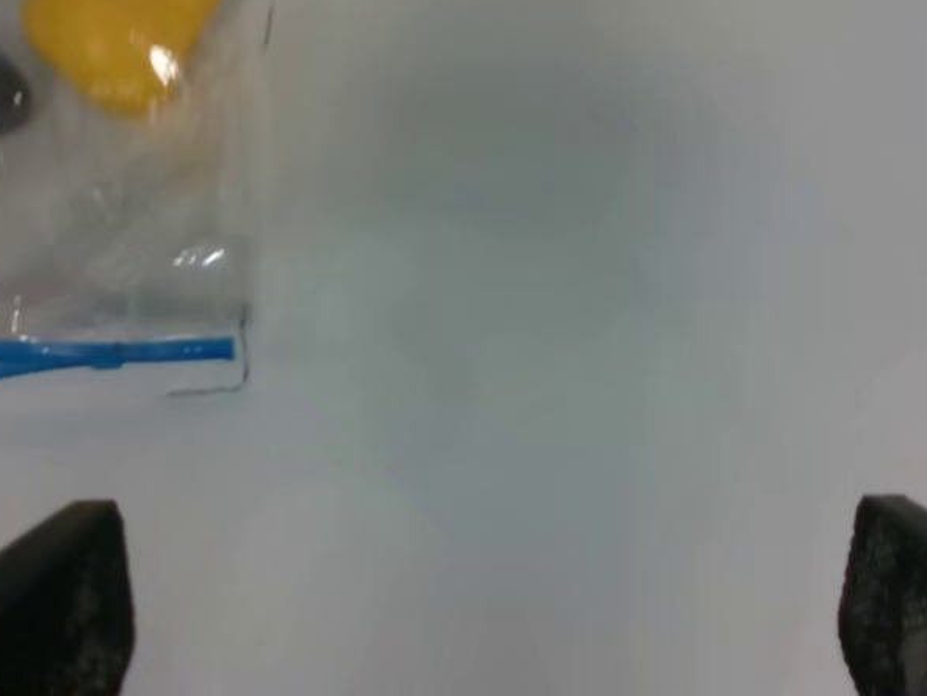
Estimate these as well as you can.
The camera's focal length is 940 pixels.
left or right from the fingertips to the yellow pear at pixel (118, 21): Left
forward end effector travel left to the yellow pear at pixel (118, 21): 35 centimetres
